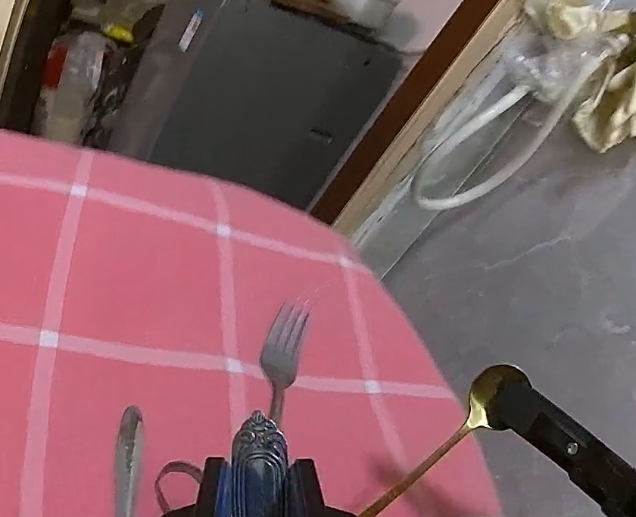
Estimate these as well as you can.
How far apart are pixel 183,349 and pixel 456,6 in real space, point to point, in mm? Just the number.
1170
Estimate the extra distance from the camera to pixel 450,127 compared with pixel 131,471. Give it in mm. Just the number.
602
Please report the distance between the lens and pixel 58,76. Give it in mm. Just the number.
1246
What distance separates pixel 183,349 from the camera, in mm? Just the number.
241
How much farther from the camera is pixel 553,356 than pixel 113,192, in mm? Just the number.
365
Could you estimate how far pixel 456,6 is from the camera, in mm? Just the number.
1054
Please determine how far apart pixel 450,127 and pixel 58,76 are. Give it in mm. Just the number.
1185
